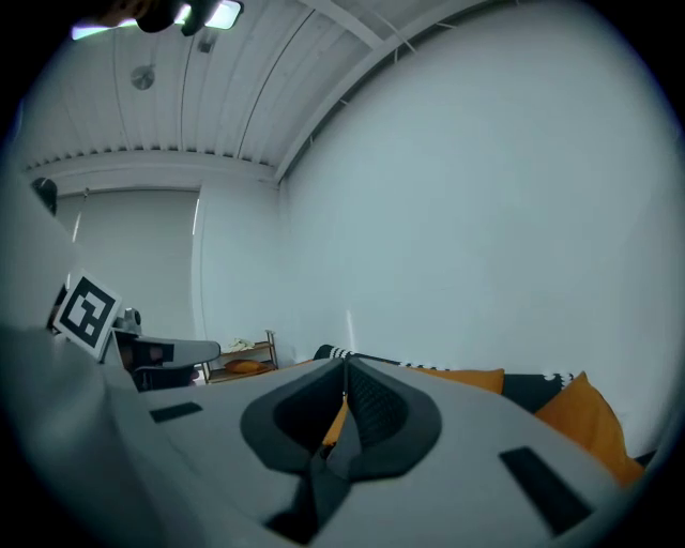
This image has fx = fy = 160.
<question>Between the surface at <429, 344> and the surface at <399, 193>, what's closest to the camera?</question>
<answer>The surface at <429, 344></answer>
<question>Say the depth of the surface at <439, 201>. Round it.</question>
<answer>About 0.70 m</answer>
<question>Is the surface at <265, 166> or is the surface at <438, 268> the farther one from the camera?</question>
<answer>The surface at <265, 166></answer>
